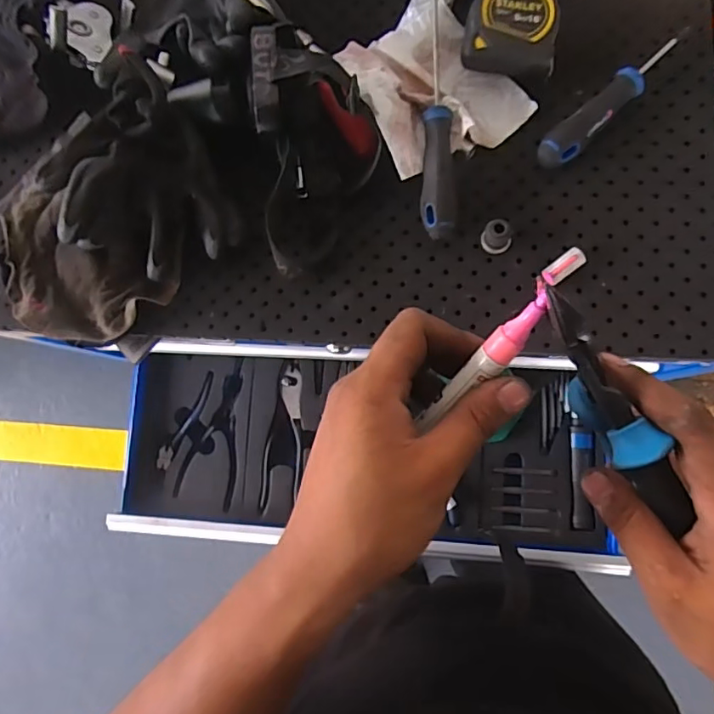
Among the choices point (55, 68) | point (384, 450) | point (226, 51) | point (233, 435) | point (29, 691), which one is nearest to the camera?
point (384, 450)

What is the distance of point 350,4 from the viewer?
1.524 ft

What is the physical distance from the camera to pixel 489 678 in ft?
1.000

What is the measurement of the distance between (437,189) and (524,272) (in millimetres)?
93

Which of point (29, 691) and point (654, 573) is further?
point (29, 691)

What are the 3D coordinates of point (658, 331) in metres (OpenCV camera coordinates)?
(0.227, -0.020, 0.400)

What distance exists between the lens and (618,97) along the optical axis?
40.3 centimetres

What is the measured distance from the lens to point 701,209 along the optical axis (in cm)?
40.8

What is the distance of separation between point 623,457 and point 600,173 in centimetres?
27.0

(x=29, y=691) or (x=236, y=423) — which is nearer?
(x=236, y=423)

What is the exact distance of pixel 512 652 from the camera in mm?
333

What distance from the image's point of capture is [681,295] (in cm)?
40.2

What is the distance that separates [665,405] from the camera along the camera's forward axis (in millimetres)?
238

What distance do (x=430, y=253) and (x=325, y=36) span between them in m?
0.219

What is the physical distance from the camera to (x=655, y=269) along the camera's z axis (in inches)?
15.95

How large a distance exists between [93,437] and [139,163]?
1.168 meters

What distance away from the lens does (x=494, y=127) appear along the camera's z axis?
1.412ft

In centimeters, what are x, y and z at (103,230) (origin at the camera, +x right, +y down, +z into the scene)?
(-19.7, -9.8, 41.1)

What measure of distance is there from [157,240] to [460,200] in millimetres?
242

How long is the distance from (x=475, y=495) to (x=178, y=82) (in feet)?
1.700

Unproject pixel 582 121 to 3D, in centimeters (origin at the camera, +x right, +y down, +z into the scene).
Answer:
(17.0, -17.8, 40.0)

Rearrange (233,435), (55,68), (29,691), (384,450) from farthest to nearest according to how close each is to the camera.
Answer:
1. (29,691)
2. (233,435)
3. (55,68)
4. (384,450)

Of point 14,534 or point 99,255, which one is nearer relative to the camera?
point 99,255
